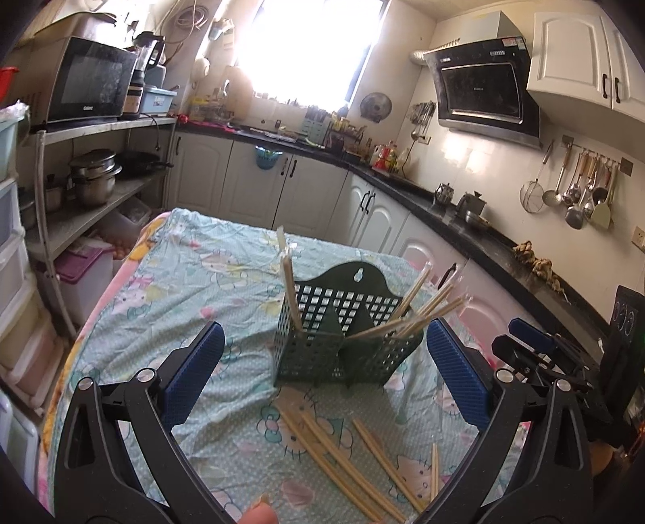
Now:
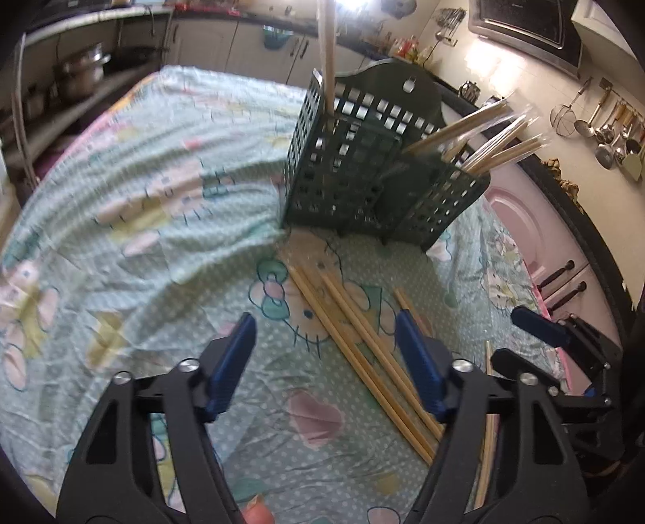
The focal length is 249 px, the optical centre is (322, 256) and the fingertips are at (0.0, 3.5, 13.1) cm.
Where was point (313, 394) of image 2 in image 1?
[296, 481]
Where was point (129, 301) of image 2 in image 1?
[182, 430]
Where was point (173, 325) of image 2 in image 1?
[213, 445]
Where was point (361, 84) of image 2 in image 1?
[322, 284]
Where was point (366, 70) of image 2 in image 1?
[326, 271]
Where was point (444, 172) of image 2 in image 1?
[384, 342]
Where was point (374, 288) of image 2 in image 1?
[337, 420]
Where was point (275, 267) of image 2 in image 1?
[272, 411]
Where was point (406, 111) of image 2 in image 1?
[358, 294]
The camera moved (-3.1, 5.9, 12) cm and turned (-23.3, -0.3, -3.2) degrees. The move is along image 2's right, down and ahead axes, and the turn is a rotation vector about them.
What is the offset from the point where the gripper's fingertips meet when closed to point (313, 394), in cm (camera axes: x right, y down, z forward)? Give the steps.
In image 1: (296, 481)
Lens distortion: too large to triangulate
Depth ~ 13.5 cm
Right of the camera ~ -0.5 cm
Down from the camera ~ 8.4 cm
Offset = (right, down, depth) - fingertips = (-0.5, 8.4, 13.5) - (0.0, 3.5, 13.1) = (-0.5, 4.9, 0.4) cm
Between the fingers? no
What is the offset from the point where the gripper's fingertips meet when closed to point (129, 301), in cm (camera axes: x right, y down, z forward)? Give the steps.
In image 1: (182, 430)
Lens distortion: too large to triangulate
Depth ~ 12.2 cm
Right of the camera ~ -12.4 cm
Down from the camera ~ 2.9 cm
Offset = (right, down, depth) - fingertips = (-12.4, 2.9, 12.2) - (0.0, 3.5, 13.1) = (-12.4, -0.6, -0.9) cm
Between the fingers? no
